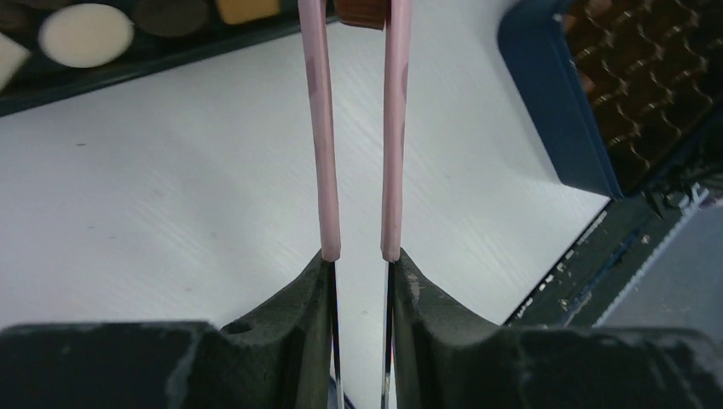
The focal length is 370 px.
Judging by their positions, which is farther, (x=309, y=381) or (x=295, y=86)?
(x=295, y=86)

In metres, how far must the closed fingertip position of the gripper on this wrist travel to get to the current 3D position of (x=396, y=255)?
0.03

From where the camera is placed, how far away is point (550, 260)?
1.259 feet

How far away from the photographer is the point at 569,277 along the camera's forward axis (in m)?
0.40

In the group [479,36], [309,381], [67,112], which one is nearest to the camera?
[309,381]

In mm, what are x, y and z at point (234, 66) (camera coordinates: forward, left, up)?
(227, 82, 86)

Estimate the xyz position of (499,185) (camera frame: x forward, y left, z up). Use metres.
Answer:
(0.330, -0.118, 0.018)

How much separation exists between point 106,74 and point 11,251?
0.12 meters

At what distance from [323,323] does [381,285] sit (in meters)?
0.22

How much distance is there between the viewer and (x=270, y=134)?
245 mm

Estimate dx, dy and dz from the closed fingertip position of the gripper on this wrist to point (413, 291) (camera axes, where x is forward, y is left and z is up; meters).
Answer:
(-0.054, -0.014, -0.004)

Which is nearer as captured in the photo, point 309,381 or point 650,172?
point 309,381

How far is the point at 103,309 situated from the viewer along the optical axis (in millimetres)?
235

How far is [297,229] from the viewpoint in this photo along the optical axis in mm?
270

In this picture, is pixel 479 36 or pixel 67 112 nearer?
pixel 67 112

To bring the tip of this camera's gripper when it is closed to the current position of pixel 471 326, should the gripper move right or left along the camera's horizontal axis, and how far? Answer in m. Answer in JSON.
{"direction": "right", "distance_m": 0.022}

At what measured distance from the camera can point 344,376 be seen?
0.32 meters

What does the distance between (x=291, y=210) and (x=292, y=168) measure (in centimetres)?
3.1

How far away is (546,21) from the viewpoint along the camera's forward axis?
0.24 metres

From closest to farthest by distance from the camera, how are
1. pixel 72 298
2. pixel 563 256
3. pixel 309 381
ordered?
pixel 309 381, pixel 72 298, pixel 563 256

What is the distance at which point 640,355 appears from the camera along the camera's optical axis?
0.03 m

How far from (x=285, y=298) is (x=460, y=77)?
0.25 meters

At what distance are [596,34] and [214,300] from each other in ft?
1.12

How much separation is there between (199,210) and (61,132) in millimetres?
83

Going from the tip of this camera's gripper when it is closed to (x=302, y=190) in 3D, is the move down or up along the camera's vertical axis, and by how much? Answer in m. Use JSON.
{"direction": "up", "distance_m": 0.030}

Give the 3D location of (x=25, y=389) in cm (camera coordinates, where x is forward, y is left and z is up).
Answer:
(3.1, 2.8, -1.5)

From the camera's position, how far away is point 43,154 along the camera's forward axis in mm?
203
